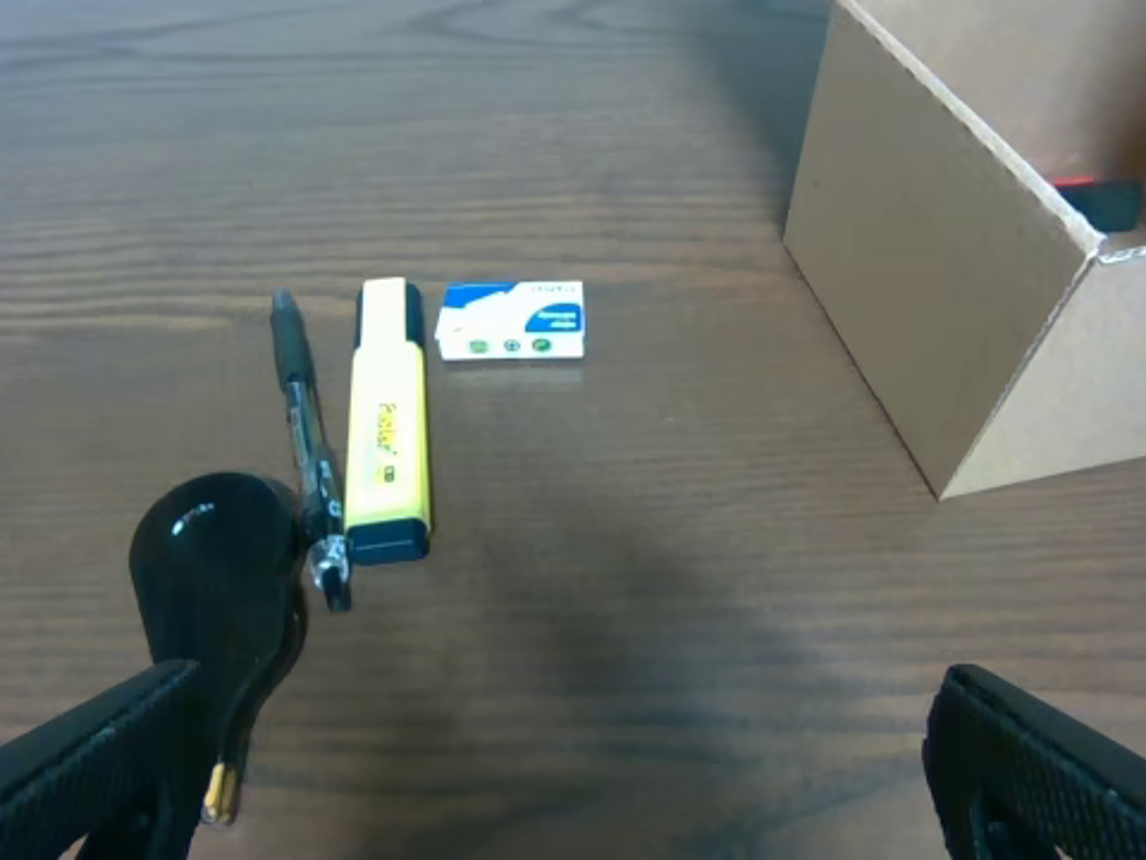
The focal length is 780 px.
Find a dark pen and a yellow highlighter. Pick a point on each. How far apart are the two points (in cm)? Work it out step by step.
Dark pen: at (323, 524), depth ≈ 23.3 cm
Yellow highlighter: at (385, 431), depth ≈ 24.9 cm
Gap in the image plane ≈ 3.2 cm
Depth gap = 24.9 - 23.3 = 1.6 cm
Total distance = √(gap in the image plane² + depth gap²) = √(3.2² + 1.6²) = 3.6 cm
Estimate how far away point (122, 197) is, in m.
0.360
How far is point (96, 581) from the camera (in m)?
0.236
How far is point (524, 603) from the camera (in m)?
0.228
